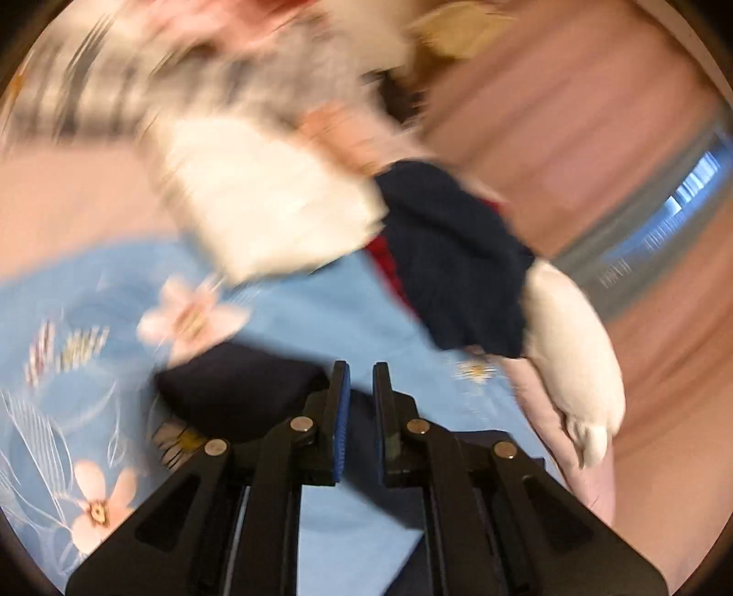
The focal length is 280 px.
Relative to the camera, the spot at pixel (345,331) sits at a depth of 14.5 in.
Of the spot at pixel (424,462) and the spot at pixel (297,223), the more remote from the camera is the spot at pixel (297,223).
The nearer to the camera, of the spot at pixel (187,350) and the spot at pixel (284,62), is the spot at pixel (187,350).
